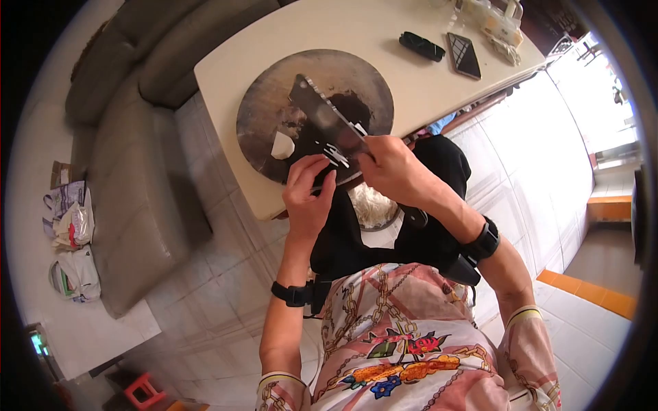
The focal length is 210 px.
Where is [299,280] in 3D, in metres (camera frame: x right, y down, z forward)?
(-0.045, 0.104, 0.332)

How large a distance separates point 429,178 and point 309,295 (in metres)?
0.264

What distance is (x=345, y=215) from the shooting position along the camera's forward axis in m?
0.589

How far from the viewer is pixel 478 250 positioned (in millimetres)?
215

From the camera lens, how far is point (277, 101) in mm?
365

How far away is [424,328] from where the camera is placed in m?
0.244

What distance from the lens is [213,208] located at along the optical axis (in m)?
0.965

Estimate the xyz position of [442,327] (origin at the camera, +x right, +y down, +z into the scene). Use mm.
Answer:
(155, 150, 225)

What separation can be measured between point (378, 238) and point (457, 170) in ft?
1.677

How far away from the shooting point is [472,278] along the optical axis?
0.744 ft

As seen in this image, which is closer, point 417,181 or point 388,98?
point 417,181

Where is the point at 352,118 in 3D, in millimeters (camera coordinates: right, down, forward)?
(44, -175, 344)

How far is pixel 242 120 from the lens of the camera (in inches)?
14.84

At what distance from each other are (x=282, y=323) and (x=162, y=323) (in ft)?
5.195

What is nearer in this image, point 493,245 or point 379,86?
point 493,245

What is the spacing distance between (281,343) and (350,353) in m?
0.138

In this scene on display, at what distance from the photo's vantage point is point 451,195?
0.208 metres

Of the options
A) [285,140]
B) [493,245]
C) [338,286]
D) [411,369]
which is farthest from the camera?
[338,286]

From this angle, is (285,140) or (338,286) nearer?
(285,140)

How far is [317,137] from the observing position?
354 mm

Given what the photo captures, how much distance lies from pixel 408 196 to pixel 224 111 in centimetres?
104.2

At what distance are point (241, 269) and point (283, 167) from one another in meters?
0.754

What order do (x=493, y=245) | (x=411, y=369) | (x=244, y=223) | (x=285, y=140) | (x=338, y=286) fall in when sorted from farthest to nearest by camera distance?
(x=244, y=223) > (x=338, y=286) > (x=285, y=140) > (x=493, y=245) > (x=411, y=369)
